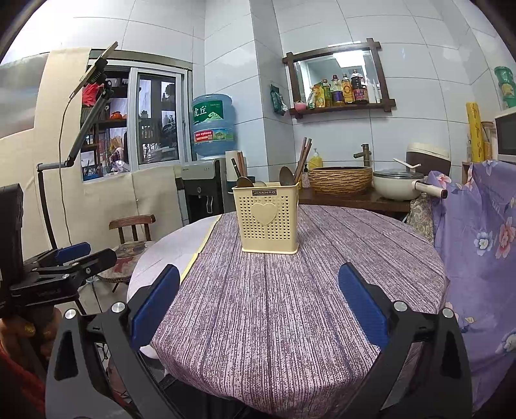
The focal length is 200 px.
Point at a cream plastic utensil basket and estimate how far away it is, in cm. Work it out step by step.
Pixel: (266, 210)
Edge pixels: (237, 218), (296, 218)
Span in the image = 296 - 237 = 59 px
Physical span: about 13.2 cm
Distance from the camera = focal length * physical span / span in the image = 200 * 13.2 / 59 = 44.7 cm
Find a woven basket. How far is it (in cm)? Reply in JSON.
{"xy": [350, 180], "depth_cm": 89.8}
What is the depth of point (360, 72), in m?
1.00
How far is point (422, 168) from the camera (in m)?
0.73
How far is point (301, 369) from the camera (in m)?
0.15
